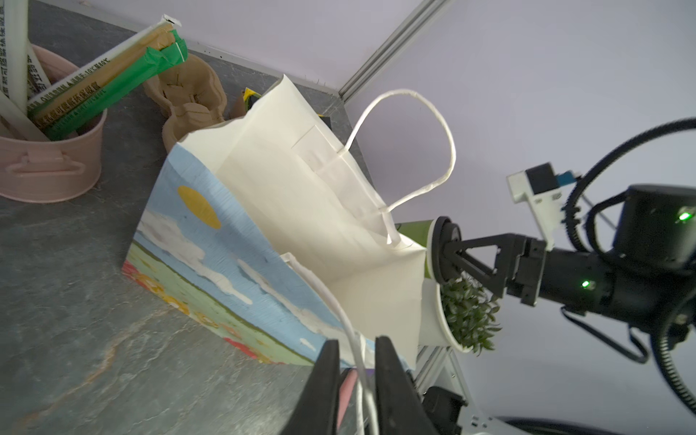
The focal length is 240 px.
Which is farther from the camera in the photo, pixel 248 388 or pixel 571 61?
pixel 571 61

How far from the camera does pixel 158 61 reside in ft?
0.678

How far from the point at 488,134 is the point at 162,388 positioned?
731 mm

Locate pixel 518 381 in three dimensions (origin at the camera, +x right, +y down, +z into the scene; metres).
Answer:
(0.423, 0.399, 0.624)

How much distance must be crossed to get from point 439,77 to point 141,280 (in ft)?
2.371

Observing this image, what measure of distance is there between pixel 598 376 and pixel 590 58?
621 millimetres

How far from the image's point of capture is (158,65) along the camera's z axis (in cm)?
20.9

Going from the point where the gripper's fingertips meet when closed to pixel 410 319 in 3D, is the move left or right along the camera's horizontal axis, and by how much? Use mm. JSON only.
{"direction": "right", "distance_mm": 52}

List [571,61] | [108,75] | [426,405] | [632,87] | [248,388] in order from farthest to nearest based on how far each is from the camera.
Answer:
[571,61], [632,87], [426,405], [248,388], [108,75]

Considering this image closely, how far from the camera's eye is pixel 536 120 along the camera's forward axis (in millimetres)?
539

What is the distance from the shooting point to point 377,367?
80 millimetres

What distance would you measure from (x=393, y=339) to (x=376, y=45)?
2.384ft

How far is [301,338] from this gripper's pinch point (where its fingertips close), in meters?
0.151

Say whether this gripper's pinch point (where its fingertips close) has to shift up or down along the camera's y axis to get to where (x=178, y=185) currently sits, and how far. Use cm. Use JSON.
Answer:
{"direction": "up", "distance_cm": 6.6}

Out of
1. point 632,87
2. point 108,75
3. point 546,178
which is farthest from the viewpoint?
point 632,87

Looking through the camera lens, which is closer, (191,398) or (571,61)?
(191,398)

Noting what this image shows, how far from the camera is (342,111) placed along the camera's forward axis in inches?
29.59

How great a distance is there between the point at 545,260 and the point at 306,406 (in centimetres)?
29.8

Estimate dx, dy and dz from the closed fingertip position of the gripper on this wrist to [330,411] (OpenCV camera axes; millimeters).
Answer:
(-5, -3, -31)

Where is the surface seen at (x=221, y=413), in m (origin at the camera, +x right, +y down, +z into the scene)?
(-0.165, 0.234, 0.307)

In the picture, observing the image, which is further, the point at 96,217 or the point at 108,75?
the point at 96,217

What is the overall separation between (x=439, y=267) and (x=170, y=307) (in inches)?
13.65

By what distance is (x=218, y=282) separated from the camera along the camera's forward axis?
0.202 m

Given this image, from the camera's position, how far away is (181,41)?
212mm

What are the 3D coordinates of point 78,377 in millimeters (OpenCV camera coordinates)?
(-270, 150, 241)

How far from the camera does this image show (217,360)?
1.061 feet

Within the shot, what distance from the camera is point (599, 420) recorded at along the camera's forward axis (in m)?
0.536
